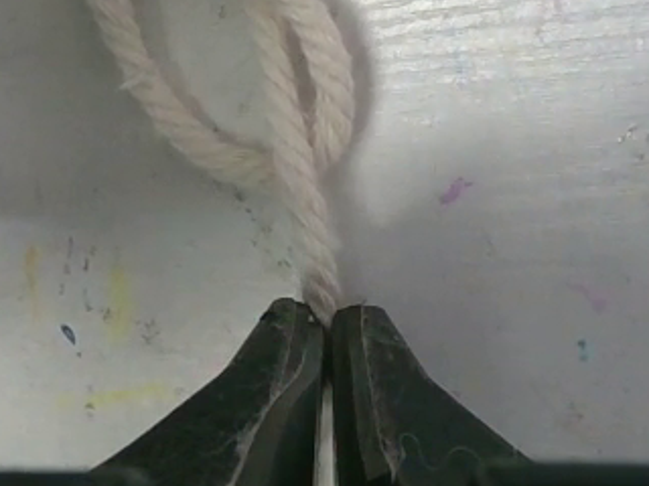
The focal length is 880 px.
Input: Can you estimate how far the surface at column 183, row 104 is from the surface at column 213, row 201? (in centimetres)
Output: 1.8 cm.
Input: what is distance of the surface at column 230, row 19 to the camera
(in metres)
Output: 0.152 m.
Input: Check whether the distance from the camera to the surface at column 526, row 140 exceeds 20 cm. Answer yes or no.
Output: No.
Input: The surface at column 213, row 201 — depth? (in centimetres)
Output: 16.1 cm.
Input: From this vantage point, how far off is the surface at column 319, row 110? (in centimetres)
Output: 14.7 cm.
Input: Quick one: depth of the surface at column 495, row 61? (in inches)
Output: 5.4 in.
